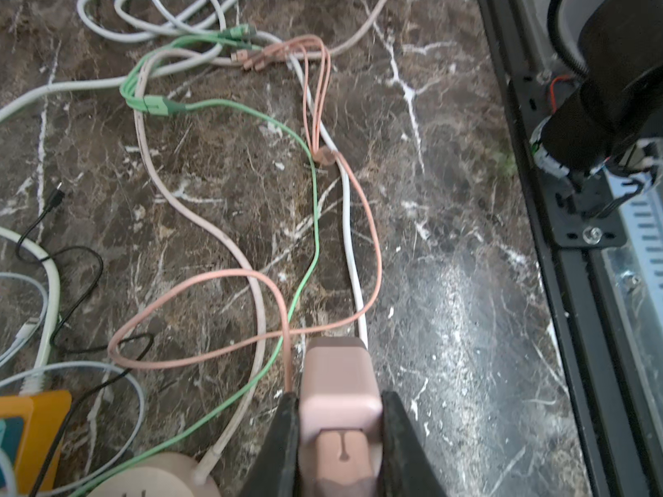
the point at (238, 210) camera range (millimetres) ... 283
3D dist the point at (555, 100) to the point at (266, 208) (millimetres) ... 336
foreground pick, the point at (410, 406) vs the point at (266, 208) ... point at (410, 406)
